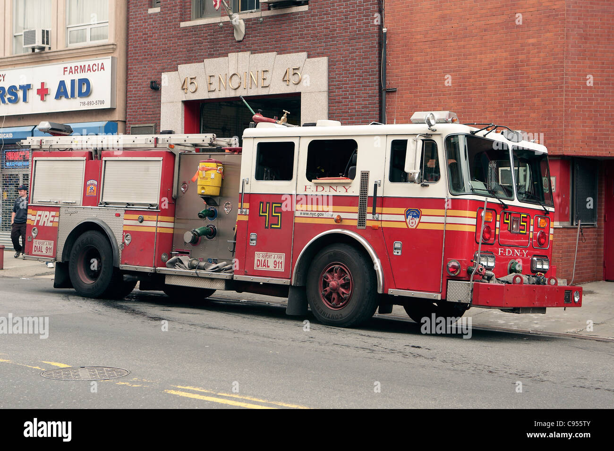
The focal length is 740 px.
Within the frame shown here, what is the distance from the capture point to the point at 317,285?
10.3m

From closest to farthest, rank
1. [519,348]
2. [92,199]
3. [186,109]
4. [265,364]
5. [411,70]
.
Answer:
1. [265,364]
2. [519,348]
3. [92,199]
4. [411,70]
5. [186,109]

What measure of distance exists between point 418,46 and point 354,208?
7.19m

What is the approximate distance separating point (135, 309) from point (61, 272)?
95.0 inches

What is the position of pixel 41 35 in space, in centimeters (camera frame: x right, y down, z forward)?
(-776, -557, 2158)

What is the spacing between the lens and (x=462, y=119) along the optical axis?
50.5 feet

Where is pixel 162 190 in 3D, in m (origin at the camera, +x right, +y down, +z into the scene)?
(-2.37, -0.58, 12.09)

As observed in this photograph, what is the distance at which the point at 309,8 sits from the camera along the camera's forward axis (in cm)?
1739

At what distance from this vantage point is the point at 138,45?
20.1m

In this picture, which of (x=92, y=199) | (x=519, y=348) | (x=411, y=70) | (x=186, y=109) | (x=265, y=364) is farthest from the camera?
(x=186, y=109)

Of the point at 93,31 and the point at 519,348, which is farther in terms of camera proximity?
the point at 93,31

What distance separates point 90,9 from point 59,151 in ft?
30.2

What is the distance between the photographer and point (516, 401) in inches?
248

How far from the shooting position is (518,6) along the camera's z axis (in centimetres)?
1485

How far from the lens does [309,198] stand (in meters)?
10.5

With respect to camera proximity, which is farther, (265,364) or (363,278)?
(363,278)

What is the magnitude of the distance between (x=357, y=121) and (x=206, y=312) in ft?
22.0

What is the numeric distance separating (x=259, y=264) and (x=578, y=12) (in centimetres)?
841

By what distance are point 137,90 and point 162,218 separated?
360 inches

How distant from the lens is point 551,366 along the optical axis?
26.4 ft

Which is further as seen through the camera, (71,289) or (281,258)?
(71,289)

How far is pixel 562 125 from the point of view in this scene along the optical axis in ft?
47.0

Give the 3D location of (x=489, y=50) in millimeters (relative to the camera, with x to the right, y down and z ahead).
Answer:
(3736, -3582, 15117)
